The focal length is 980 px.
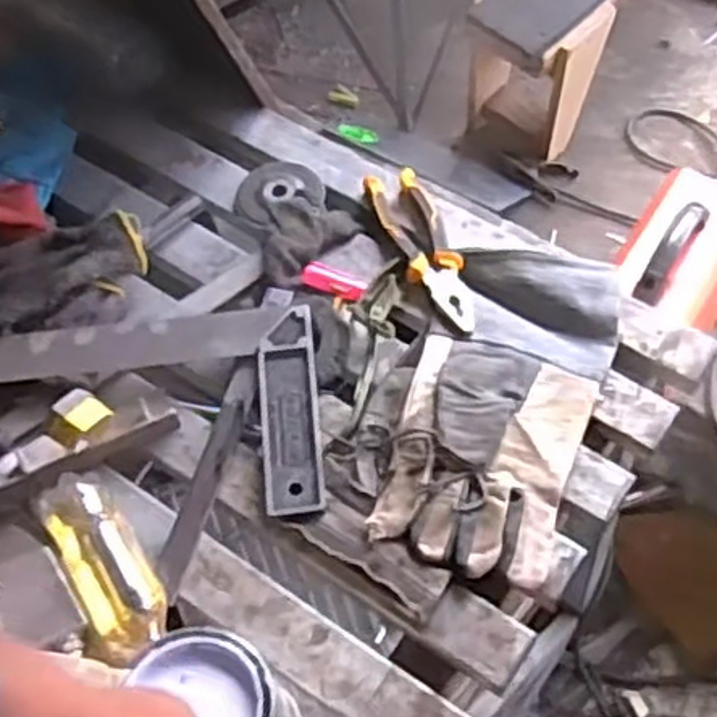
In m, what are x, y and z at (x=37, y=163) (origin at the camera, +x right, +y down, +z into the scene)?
(-0.305, -0.188, 1.000)

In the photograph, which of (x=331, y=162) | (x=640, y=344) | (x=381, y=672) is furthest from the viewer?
(x=331, y=162)

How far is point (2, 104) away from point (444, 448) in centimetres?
59.5

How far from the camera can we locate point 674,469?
155.0 cm

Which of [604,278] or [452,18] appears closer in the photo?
[604,278]

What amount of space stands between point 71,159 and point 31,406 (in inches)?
10.87

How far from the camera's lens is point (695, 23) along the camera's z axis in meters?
1.879

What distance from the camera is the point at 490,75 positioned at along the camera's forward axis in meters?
1.699

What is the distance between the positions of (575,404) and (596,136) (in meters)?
1.077

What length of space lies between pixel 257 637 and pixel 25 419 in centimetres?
27.7

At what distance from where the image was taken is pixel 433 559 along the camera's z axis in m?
0.746

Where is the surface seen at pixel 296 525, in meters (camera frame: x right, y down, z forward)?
(-0.046, 0.131, 0.781)

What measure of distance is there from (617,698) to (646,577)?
0.715 feet

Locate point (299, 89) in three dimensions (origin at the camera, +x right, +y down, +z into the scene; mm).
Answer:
(-103, -500, 1847)

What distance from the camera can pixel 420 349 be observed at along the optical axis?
0.847 m

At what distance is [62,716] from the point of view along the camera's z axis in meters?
0.220

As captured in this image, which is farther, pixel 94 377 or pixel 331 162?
pixel 331 162

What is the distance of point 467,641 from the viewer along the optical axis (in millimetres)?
724

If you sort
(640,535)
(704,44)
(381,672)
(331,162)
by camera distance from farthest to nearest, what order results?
(704,44), (640,535), (331,162), (381,672)

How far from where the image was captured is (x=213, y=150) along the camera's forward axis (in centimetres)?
99.1

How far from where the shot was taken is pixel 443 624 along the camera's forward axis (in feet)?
2.402

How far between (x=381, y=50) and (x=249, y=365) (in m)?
1.021

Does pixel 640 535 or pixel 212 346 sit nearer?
pixel 212 346
